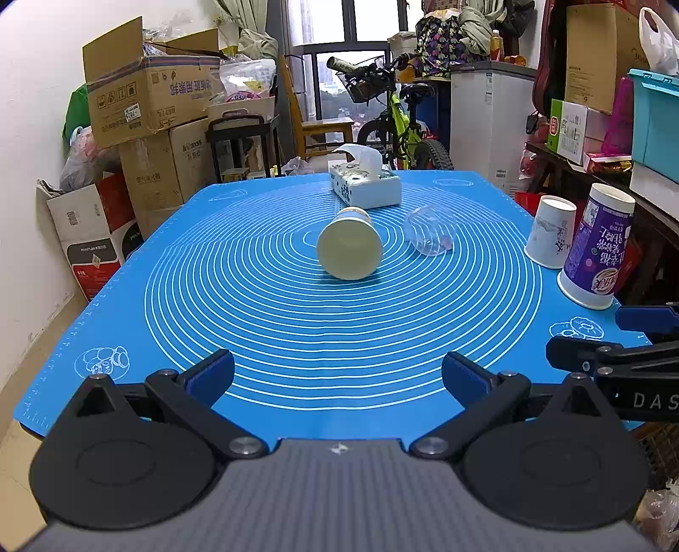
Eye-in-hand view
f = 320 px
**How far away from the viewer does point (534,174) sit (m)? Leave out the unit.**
1.126

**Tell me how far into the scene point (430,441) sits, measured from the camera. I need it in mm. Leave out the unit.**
61

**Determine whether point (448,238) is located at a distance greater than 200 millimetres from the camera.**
Yes.

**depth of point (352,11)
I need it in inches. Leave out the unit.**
89.4

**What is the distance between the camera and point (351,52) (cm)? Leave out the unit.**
250.8

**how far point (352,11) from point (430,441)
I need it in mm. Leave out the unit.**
3425

